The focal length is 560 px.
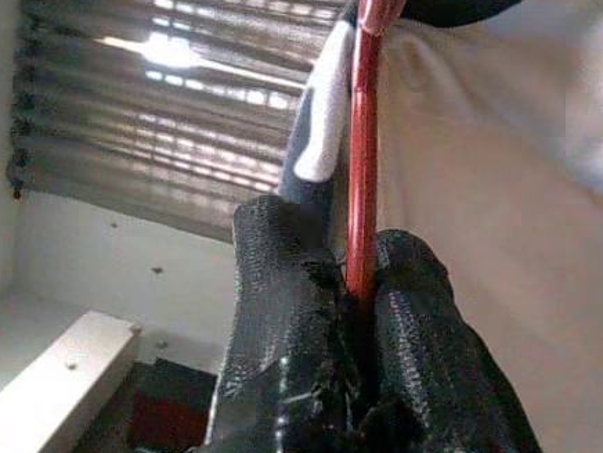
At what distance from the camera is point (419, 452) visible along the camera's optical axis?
0.187 ft

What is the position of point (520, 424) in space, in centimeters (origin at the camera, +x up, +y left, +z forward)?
(-2.1, -2.4, 6.2)

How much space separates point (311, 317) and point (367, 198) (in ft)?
0.07

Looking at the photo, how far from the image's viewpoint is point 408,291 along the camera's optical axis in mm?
72

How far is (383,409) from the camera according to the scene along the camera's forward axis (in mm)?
62

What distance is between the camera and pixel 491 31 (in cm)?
13.6

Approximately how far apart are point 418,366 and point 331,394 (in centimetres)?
1.0

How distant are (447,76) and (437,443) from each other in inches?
4.10

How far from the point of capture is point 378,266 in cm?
7.8

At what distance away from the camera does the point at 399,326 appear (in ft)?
0.22

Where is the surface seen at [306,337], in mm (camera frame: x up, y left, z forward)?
(-12, -1, 64)

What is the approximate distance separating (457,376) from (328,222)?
2.24 inches

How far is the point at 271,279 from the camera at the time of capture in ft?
0.24

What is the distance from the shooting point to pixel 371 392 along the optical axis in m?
0.07

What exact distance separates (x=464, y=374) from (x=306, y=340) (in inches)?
0.68

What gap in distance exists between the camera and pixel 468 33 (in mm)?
135

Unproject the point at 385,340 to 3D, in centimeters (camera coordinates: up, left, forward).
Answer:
(-1.3, -1.0, 6.7)
